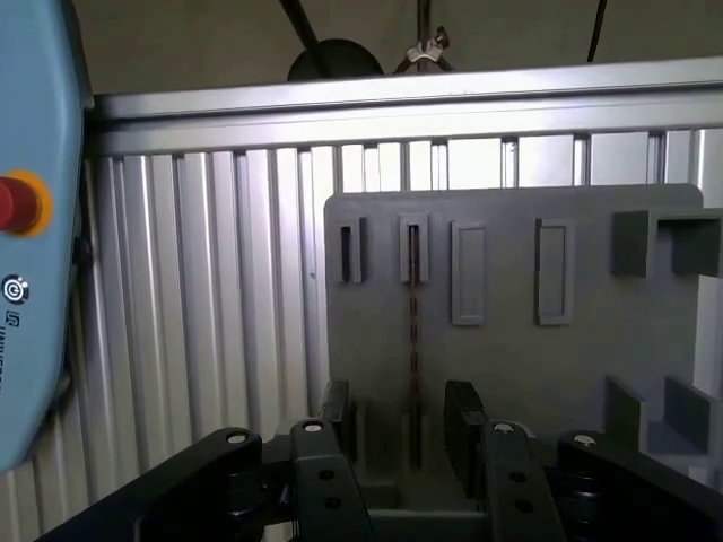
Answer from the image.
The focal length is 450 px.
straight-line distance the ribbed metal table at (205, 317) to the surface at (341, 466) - 213 millimeters
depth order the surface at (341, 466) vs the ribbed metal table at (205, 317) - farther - the ribbed metal table at (205, 317)
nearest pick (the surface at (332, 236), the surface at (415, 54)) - the surface at (332, 236)
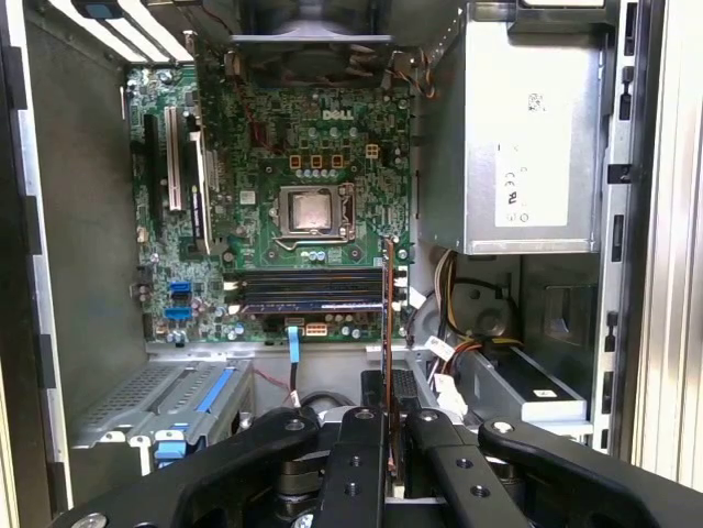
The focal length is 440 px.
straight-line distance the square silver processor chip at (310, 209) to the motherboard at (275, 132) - 74 millimeters
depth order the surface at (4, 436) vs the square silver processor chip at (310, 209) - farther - the square silver processor chip at (310, 209)
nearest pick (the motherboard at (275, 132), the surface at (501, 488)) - the surface at (501, 488)
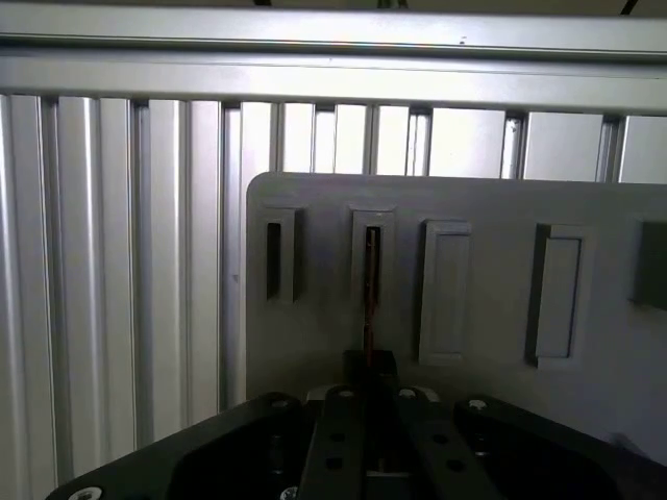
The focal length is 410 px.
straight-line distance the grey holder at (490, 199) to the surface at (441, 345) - 61 millimeters
